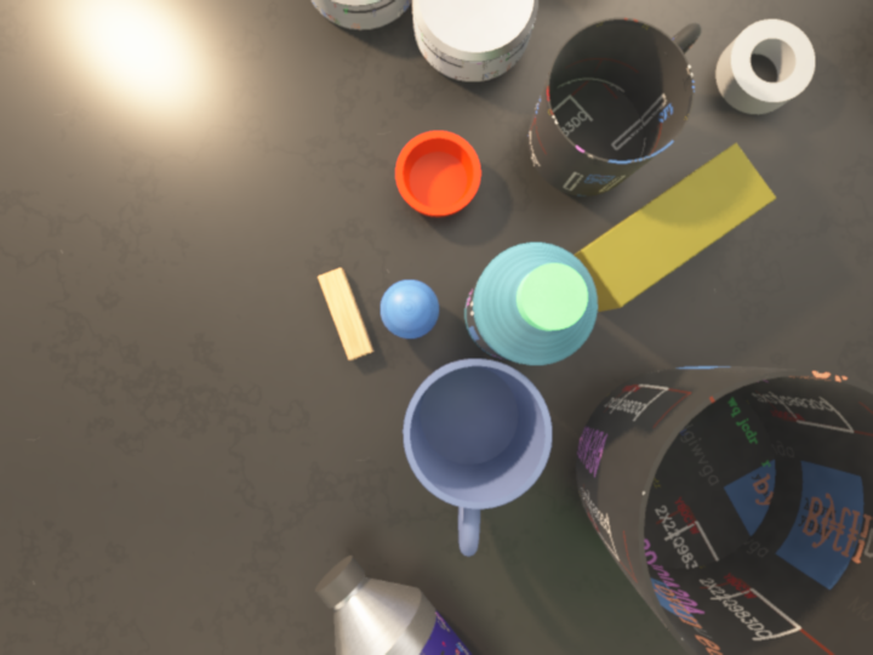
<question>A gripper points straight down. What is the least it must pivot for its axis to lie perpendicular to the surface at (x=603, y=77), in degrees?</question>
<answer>87</answer>
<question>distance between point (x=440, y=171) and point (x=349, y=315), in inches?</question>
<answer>4.8</answer>
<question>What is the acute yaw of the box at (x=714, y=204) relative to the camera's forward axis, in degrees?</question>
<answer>57</answer>
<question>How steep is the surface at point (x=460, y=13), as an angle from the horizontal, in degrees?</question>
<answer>0</answer>
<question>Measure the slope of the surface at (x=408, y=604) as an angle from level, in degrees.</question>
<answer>73</answer>
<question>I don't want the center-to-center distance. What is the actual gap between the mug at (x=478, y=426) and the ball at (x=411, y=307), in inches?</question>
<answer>1.0</answer>
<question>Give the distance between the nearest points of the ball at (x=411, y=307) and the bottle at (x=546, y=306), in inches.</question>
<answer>0.7</answer>
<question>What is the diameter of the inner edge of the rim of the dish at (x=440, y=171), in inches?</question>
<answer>1.9</answer>
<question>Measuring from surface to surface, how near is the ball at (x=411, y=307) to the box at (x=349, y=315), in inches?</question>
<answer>0.7</answer>
